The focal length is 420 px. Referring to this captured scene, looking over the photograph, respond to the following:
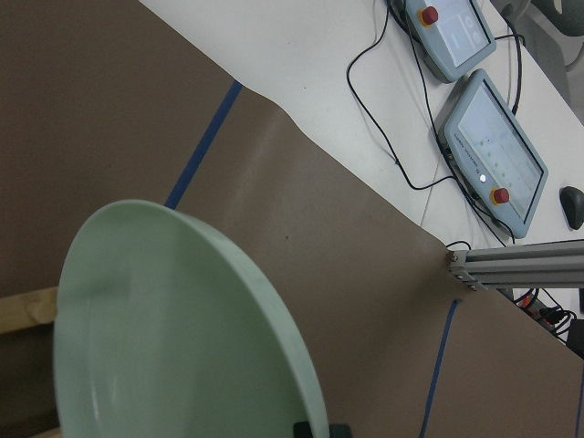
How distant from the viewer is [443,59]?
76.5cm

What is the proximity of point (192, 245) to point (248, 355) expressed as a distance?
5.8cm

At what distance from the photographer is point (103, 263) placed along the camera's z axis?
0.761ft

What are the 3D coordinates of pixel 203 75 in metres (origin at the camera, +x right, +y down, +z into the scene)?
(-0.086, -0.141, 0.409)

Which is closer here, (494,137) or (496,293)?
(496,293)

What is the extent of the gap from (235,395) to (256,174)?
265 millimetres

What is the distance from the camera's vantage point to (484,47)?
85.1cm

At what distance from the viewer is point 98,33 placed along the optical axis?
14.12 inches

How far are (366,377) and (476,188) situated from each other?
45.9cm

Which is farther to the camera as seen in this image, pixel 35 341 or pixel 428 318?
pixel 428 318

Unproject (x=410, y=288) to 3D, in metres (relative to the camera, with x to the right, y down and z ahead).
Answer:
(0.147, 0.084, 0.532)

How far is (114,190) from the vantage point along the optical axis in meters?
0.350

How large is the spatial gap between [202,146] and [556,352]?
685 mm

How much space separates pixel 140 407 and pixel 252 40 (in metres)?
0.488

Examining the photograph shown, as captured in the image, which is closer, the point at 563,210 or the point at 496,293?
the point at 496,293

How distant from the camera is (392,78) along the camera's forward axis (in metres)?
0.728

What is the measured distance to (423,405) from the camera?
520 mm

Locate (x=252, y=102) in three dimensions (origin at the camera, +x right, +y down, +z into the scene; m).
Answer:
(-0.041, -0.122, 0.436)

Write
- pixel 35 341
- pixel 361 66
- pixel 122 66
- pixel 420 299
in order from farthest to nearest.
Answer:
pixel 361 66
pixel 420 299
pixel 122 66
pixel 35 341

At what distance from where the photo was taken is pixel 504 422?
2.003ft

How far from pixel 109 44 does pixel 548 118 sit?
41.11 inches

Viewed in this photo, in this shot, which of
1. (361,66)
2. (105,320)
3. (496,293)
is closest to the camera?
(105,320)

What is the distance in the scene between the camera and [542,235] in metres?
0.942
